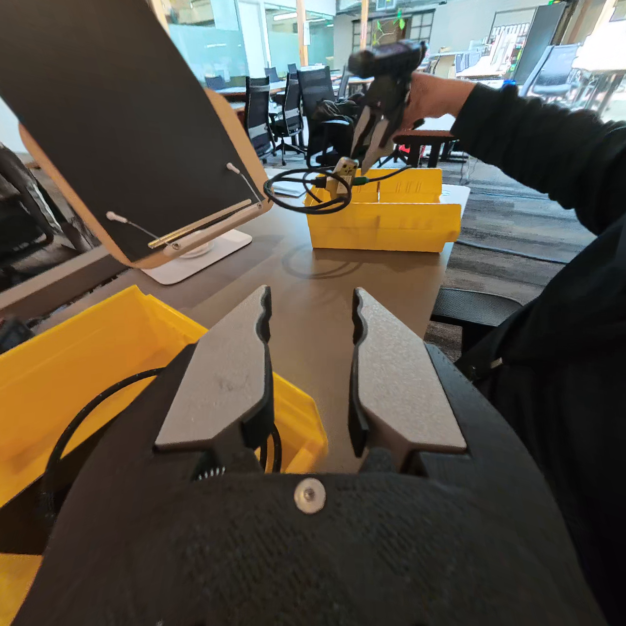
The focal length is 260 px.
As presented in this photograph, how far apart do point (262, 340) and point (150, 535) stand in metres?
0.059

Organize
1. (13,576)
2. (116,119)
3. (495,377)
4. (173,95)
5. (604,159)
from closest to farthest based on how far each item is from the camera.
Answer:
(13,576)
(495,377)
(604,159)
(116,119)
(173,95)

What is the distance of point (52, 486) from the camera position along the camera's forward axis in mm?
202

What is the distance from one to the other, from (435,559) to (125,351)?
40.1 cm

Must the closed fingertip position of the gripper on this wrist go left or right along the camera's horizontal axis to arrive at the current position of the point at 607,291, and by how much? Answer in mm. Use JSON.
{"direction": "right", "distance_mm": 271}

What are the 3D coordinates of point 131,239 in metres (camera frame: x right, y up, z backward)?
(-0.273, 0.110, -0.395)

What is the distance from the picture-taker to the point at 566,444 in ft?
0.764

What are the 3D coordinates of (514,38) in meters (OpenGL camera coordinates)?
(3.594, 4.888, -4.674)

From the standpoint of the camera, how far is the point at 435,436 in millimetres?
64

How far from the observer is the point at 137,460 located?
59 millimetres

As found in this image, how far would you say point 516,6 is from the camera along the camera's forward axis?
4749 mm

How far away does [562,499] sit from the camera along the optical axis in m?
0.223

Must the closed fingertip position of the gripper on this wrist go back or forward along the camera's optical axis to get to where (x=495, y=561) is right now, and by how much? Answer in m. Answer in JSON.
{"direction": "back", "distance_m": 0.110}

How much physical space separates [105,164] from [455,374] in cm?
51.3

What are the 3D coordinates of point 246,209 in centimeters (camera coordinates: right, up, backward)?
(-12.8, 20.1, -50.8)

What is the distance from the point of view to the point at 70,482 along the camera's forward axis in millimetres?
210

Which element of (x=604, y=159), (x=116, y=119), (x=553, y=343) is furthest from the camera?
(x=116, y=119)

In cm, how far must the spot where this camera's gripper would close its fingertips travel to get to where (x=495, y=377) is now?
30.4

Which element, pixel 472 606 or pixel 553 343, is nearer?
pixel 472 606

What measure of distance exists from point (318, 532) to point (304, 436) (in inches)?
8.23

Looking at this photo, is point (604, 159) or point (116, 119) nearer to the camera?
point (604, 159)

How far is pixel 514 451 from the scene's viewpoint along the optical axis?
61 millimetres

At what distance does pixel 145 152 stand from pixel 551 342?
604 mm

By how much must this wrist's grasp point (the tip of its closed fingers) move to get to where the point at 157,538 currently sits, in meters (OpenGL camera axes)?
(-0.026, -0.053, 0.108)

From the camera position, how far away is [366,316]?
10.7 cm

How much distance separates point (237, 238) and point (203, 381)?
23.43 inches

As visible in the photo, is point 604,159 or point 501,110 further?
point 501,110
